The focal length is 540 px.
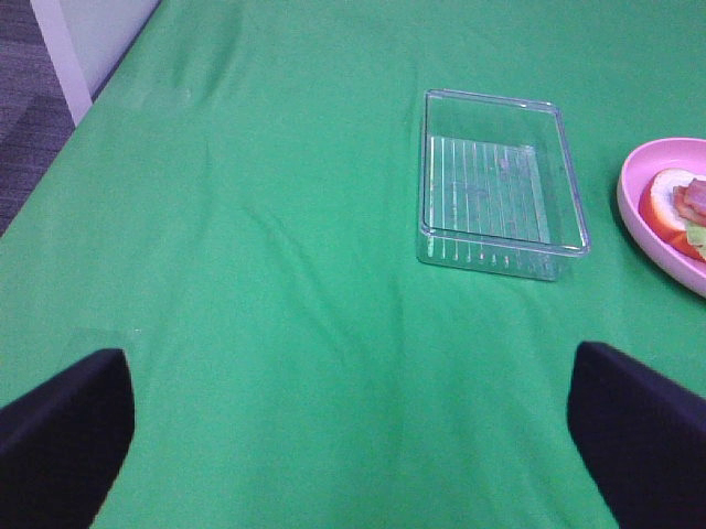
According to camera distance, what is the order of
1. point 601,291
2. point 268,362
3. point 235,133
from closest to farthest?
point 268,362
point 601,291
point 235,133

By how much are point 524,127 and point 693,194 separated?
0.540 ft

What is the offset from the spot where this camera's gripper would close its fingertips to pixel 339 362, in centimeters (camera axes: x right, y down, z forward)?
(-0.8, 5.6, 27.3)

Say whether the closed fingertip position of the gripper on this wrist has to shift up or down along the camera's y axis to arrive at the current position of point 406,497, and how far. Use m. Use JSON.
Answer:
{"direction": "down", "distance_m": 0.129}

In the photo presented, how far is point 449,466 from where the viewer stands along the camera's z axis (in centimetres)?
35.6

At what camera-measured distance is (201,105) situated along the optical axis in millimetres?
559

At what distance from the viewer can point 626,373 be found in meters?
0.10

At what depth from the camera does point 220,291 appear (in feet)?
1.38

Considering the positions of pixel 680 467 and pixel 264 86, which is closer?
pixel 680 467

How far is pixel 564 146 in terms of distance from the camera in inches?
20.05

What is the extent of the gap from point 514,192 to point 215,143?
292mm

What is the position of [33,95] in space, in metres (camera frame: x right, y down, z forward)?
(-0.983, -0.450, 1.703)

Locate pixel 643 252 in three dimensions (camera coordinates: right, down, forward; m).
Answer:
(0.263, 0.011, 0.493)

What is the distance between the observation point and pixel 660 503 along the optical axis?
91mm

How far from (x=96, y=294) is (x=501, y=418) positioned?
307mm

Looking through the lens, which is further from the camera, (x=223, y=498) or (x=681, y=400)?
(x=223, y=498)

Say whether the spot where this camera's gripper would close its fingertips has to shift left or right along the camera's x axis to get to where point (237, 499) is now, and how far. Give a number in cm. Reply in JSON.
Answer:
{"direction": "left", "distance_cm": 6.8}

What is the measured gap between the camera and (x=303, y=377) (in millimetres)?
384

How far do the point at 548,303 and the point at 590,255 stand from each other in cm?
7.4

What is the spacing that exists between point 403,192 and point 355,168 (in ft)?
0.17

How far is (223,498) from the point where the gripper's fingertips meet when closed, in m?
0.26

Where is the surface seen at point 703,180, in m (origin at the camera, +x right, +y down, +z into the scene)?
(0.336, -0.058, 0.524)

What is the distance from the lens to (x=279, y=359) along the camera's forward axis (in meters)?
0.39

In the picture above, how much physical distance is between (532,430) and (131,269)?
1.044 feet

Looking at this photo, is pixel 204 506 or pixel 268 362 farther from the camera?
pixel 268 362

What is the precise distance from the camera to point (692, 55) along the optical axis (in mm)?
726

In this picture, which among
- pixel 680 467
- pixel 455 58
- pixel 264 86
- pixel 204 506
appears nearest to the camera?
pixel 680 467
